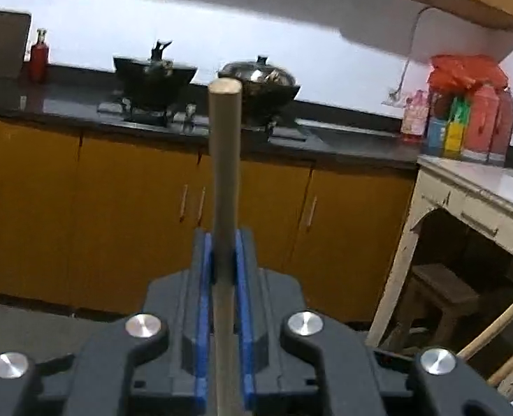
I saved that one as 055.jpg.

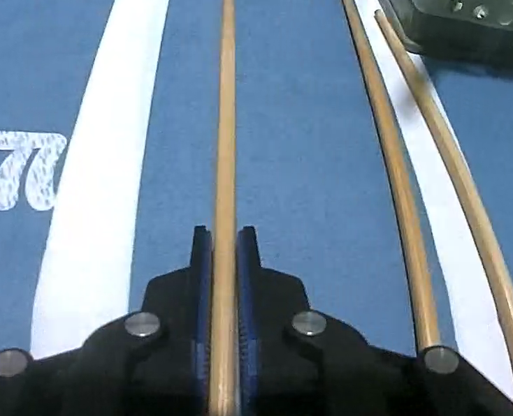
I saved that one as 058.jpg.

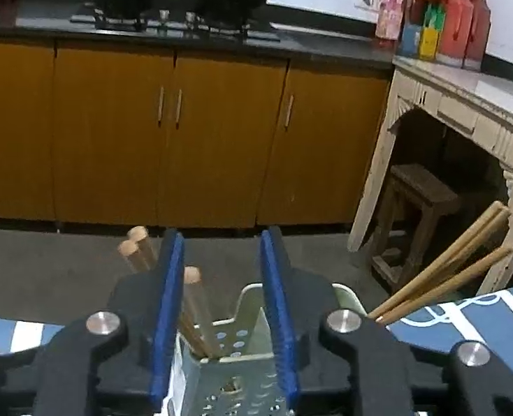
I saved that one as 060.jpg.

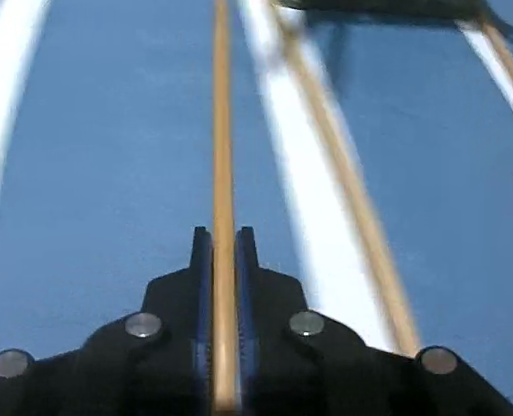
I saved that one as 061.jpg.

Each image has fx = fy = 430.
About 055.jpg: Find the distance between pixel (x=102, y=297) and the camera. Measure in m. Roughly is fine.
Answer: 1.5 m.
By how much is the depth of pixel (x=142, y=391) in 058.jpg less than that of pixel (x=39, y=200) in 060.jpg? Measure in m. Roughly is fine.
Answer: 1.3 m.
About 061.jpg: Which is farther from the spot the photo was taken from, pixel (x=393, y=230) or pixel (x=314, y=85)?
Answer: Pixel (x=314, y=85).
